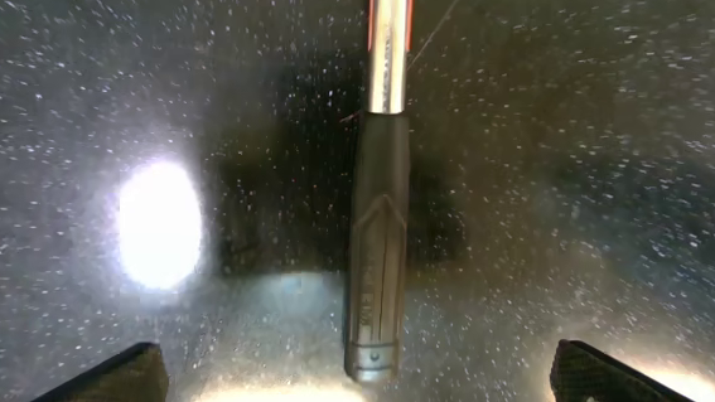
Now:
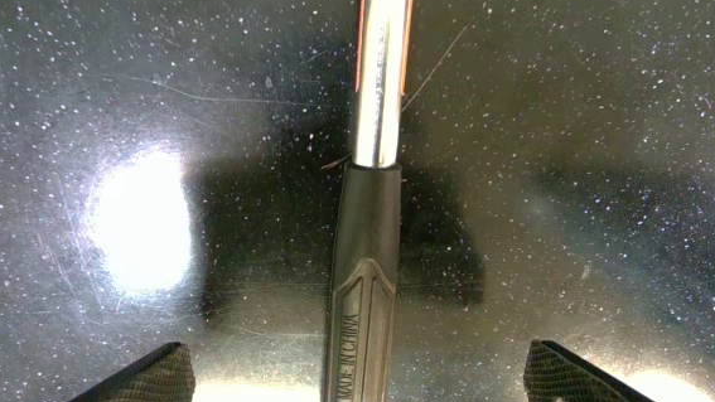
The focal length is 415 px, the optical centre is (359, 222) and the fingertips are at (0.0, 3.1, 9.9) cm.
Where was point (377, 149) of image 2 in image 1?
[388, 97]
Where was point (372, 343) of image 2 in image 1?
[388, 273]
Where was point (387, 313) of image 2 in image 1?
[401, 245]
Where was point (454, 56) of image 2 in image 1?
[452, 18]
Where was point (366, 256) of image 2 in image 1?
[381, 192]
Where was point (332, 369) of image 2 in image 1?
[353, 299]
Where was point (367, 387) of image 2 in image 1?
[385, 315]
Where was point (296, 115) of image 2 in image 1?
[318, 75]
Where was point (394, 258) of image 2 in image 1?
[404, 197]
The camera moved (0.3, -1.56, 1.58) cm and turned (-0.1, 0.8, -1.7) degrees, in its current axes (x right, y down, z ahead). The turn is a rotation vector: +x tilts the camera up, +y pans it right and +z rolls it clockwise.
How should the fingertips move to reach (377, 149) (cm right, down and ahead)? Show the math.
In image 1: (388, 97)
Lens distortion: small
Without the rotation = (388, 97) rotated by (0.1, -0.8, 1.7) degrees = (386, 97)
Shift in y = 97 - 149 = -52 px
Pixels from centre = 97 - 222 = -125 px
Depth = (focal length × move down - pixels from centre × move ahead) / shift = (415 × (-1.56) - (-125) × 1.58) / (-52) = (-647.4 - (-197.5)) / (-52) = -449.9 / (-52) = 8.7 cm
Right of the camera = (x - centre x) × depth / focal length = (377 - 359) × 8.7 / 415 = 0.4 cm
Down from the camera = (y - centre y) × depth / focal length = (149 - 222) × 8.7 / 415 = -1.5 cm
From the fingertips = (right, down, depth) - fingertips = (0.4, -1.5, 8.7) - (0.0, 3.1, 9.9) = (0.4, -4.6, -1.2) cm
Between the fingers? no
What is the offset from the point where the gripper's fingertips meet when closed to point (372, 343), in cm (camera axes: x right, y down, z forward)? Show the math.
In image 1: (388, 273)
Lens distortion: small
Without the rotation = (388, 273) rotated by (0.1, -0.8, 1.7) degrees = (381, 273)
Shift in y = 273 - 343 = -70 px
Pixels from centre = 273 - 222 = 51 px
Depth = (focal length × move down - pixels from centre × move ahead) / shift = (415 × (-1.56) - 51 × 1.58) / (-70) = (-647.4 - 80.58) / (-70) = -727.98 / (-70) = 10.4 cm
Right of the camera = (x - centre x) × depth / focal length = (372 - 359) × 10.4 / 415 = 0.3 cm
Down from the camera = (y - centre y) × depth / focal length = (343 - 222) × 10.4 / 415 = 3.0 cm
From the fingertips = (right, down, depth) - fingertips = (0.3, 3.0, 10.4) - (0.0, 3.1, 9.9) = (0.3, -0.1, 0.5) cm
Between the fingers? yes
